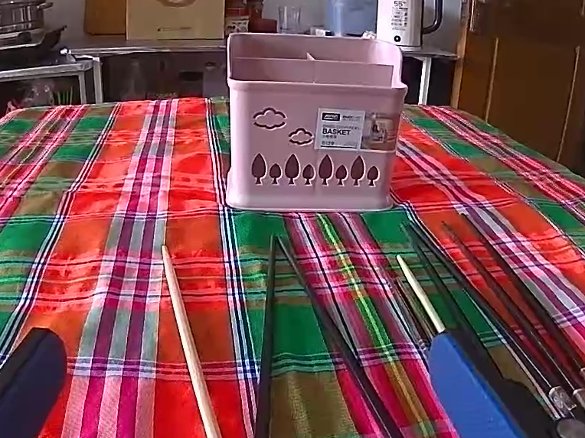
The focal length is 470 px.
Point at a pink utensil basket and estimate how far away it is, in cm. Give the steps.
Location: (316, 108)
Endpoints: (231, 121), (398, 124)
Span in pixels = sqrt((398 - 231)^2 + (124 - 121)^2) = 167 px
Actual span ≈ 13.8 cm
Distance from the camera = focal length * actual span / span in pixels = 470 * 13.8 / 167 = 38.8 cm
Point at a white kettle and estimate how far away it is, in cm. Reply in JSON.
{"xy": [401, 4], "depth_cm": 127.2}
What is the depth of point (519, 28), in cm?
137.9
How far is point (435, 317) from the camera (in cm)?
26.7
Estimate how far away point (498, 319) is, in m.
0.264
